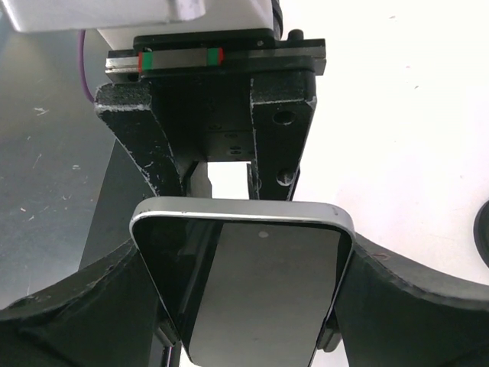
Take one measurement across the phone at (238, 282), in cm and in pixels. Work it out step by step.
True span ≈ 6.9 cm
Endpoints: (152, 279), (338, 287)
Apparent span = √((338 - 152)² + (287 - 279)²) = 186 px
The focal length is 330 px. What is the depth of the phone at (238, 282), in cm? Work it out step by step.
Depth = focal length × true span / apparent span = 330 × 6.9 / 186 = 12.2 cm
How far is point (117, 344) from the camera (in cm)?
9.3
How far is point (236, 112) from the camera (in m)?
0.135
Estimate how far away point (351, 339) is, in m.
0.110
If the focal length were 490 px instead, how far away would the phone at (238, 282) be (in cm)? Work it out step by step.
Depth = focal length × true span / apparent span = 490 × 6.9 / 186 = 18.2 cm
